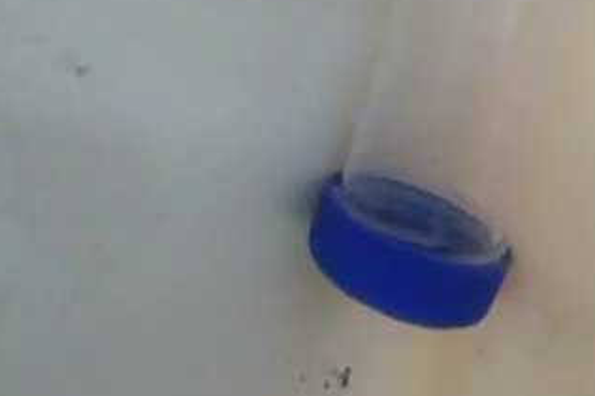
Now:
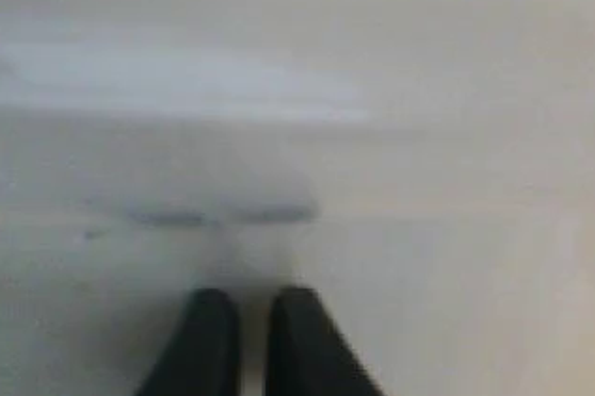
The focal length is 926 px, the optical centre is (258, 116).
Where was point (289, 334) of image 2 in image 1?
on the gripper
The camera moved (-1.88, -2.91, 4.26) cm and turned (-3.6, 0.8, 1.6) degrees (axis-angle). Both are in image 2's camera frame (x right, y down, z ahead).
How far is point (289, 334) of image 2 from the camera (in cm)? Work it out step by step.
In image 1: it moves with the camera, so can't triangulate
Depth by eye ≈ 10.2 cm
